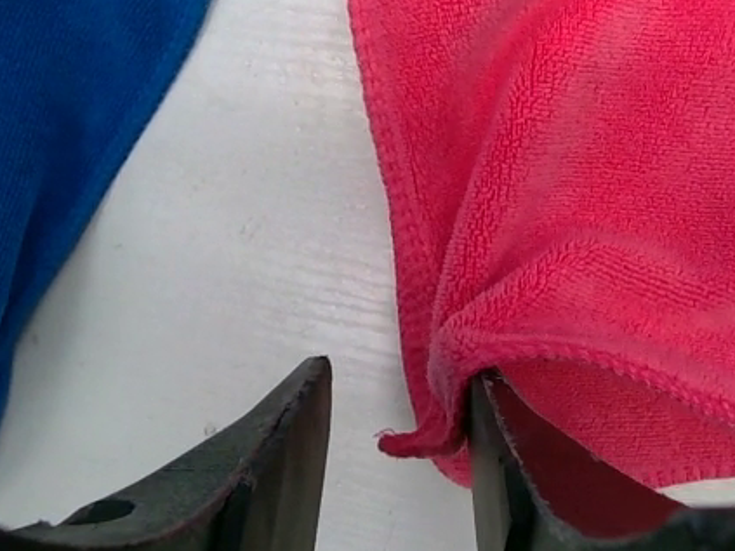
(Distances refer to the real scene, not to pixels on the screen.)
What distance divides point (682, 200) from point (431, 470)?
0.316ft

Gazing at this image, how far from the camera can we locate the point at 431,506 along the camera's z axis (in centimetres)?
18.8

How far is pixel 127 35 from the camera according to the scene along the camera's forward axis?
0.586 ft

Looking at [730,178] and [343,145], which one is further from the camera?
[343,145]

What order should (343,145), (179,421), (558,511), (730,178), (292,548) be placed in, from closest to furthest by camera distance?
(558,511) → (292,548) → (730,178) → (343,145) → (179,421)

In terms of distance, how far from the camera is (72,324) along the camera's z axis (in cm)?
20.9

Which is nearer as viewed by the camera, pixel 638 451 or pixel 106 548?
pixel 106 548

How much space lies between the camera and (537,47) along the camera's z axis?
0.481 feet

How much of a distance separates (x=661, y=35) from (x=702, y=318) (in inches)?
2.58

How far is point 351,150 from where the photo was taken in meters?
0.176

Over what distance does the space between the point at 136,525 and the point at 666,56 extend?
139 millimetres

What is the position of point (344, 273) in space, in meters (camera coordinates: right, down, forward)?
(-0.006, -0.001, 0.183)

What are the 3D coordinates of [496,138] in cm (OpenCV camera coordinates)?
(2.9, -3.1, 14.8)

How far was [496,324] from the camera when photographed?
0.487 ft

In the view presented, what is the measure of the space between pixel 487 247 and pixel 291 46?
7.5 centimetres

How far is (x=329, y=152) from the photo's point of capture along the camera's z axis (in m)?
0.178

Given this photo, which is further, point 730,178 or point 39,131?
point 39,131

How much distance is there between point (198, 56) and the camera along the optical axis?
0.602 ft

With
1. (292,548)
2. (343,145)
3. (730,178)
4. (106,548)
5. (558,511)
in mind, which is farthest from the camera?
(343,145)

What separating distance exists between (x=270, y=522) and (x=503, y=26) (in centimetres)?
11.3

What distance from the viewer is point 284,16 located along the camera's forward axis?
0.175 metres

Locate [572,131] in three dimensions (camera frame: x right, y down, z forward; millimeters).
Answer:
(47, -33, 149)
